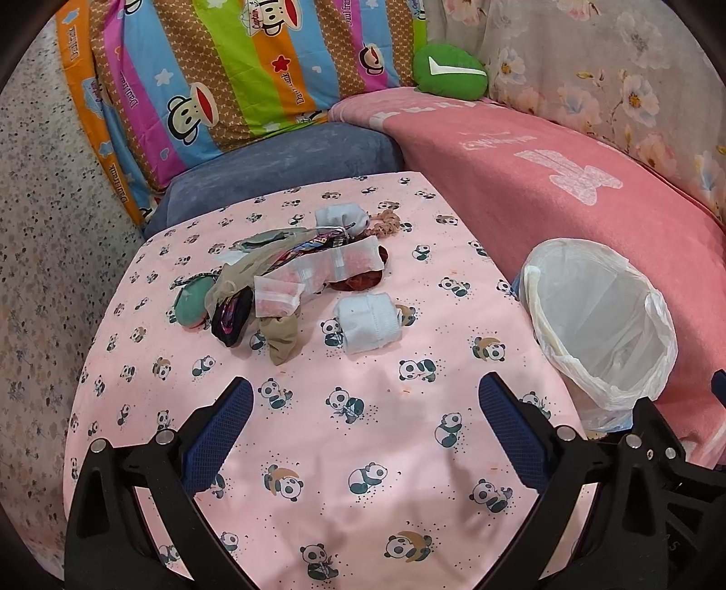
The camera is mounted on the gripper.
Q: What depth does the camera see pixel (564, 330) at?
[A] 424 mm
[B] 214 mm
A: A
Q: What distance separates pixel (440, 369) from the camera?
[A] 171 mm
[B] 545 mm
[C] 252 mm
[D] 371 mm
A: C
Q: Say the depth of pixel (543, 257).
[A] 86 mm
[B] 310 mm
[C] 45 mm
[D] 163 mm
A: B
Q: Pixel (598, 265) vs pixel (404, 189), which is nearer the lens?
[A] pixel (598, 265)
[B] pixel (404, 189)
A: A
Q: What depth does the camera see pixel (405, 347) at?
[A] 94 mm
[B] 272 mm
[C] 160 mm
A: B
